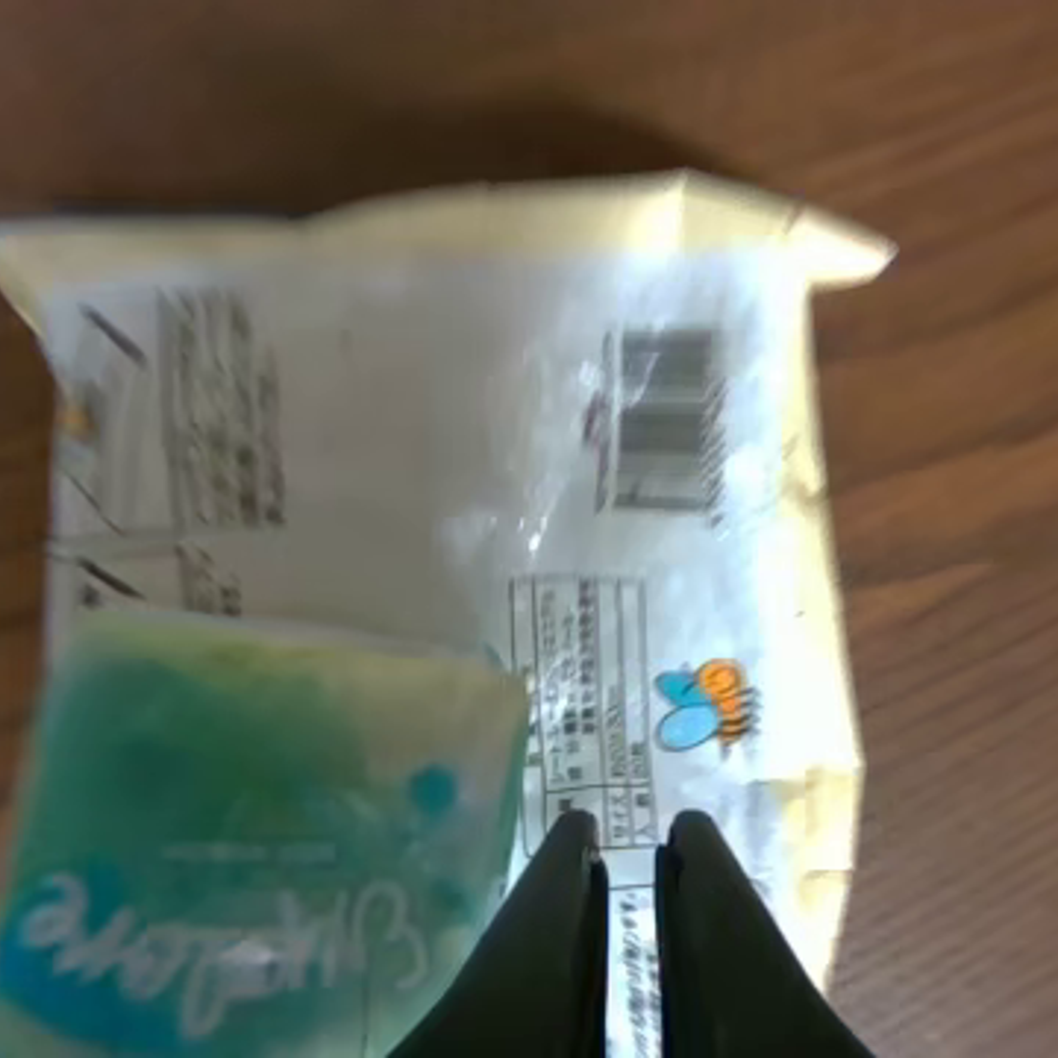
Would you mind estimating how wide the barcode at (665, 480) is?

about 1.3 cm

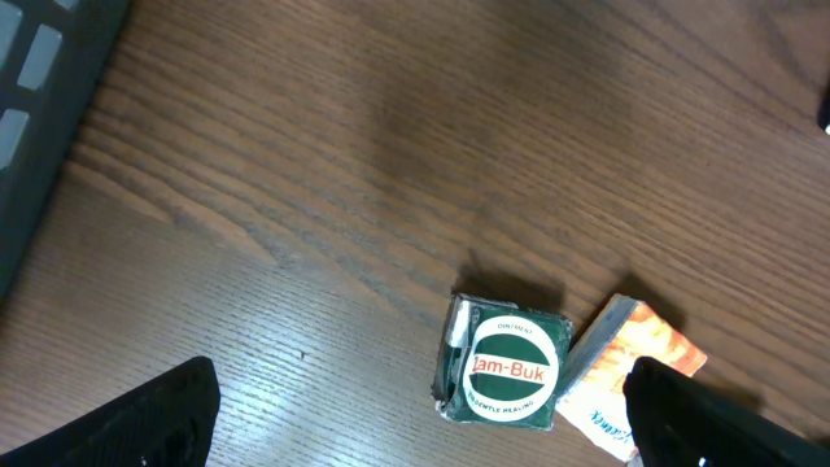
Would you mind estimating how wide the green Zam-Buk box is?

about 6.2 cm

